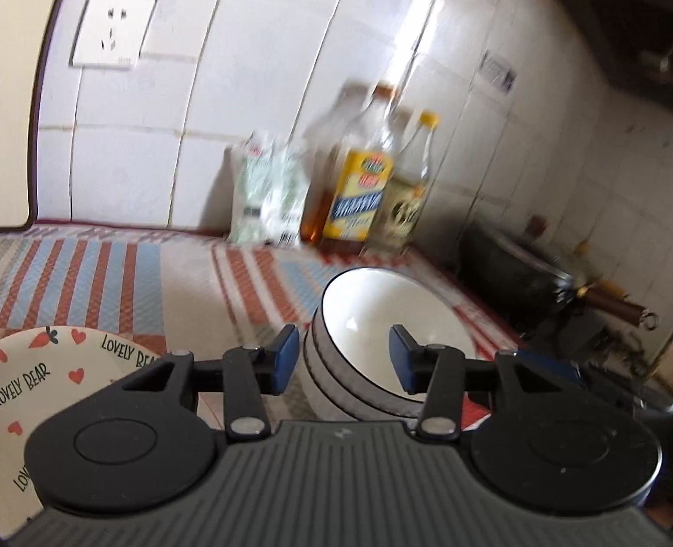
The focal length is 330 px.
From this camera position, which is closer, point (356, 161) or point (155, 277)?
point (155, 277)

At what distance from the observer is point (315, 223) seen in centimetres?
49.6

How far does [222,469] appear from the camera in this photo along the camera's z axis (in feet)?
0.161

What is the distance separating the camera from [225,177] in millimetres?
415

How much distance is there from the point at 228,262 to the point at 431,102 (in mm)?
420

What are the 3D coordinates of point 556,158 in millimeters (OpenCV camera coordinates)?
(661, -335, 767)

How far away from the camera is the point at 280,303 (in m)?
0.354

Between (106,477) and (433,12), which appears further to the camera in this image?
(433,12)

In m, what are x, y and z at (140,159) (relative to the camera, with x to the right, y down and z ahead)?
(-0.252, -0.143, 0.343)

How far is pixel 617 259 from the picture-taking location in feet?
2.646

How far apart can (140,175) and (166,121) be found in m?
0.078

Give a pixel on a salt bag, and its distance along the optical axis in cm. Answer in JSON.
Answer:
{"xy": [268, 197], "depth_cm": 41.5}

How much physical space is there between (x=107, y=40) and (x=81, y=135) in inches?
4.84

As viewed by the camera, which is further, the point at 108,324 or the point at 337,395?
the point at 108,324

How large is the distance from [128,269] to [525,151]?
849mm

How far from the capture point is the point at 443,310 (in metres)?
0.246

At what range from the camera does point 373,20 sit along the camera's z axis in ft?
1.176

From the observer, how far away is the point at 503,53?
478mm
